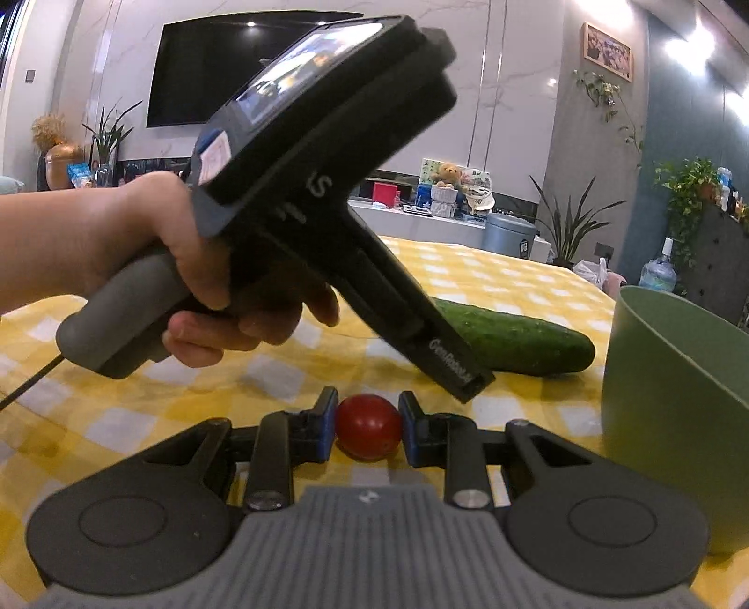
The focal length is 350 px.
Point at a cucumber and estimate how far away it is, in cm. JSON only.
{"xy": [525, 337], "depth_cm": 19.9}
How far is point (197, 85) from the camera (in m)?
1.474
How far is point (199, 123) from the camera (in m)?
1.596
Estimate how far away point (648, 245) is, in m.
1.909
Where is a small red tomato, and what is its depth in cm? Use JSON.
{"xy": [369, 427], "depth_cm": 11.0}
